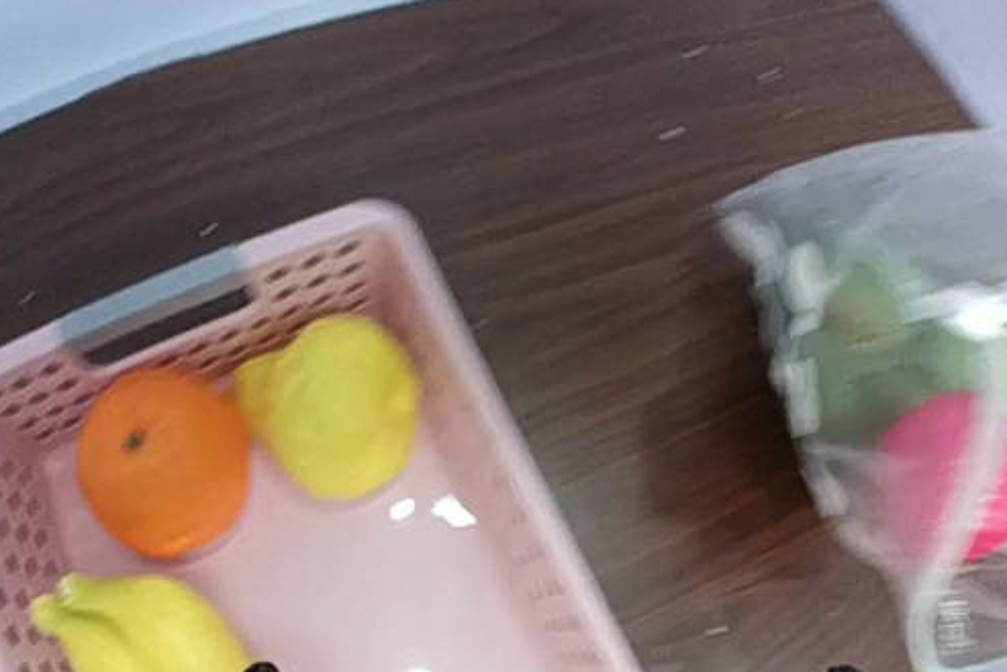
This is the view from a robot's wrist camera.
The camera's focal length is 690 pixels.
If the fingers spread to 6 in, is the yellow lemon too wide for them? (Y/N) N
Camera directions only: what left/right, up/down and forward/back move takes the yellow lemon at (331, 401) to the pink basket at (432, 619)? 1.2 in to the right, 3.9 in down and 1.3 in forward
